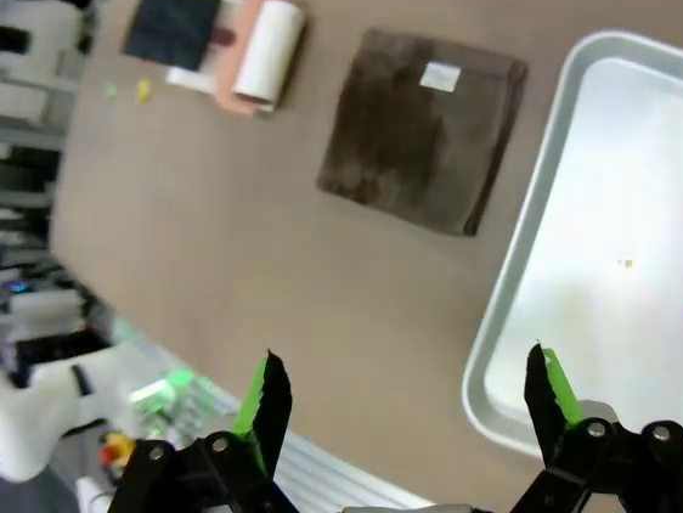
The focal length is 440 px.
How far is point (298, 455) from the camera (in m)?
0.610
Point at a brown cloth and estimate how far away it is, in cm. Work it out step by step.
Pixel: (415, 153)
Opposite edges: (394, 214), (447, 43)
Size in pixels = √((447 − 394)² + (214 − 43)²) = 179 px
Actual size ≈ 16.4 cm
Distance from the camera = focal length × actual size / size in pixels = 440 × 16.4 / 179 = 40.3 cm
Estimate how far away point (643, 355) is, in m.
0.324
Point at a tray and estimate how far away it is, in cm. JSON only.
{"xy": [654, 129], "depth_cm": 32.1}
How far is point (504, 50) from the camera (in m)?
0.370
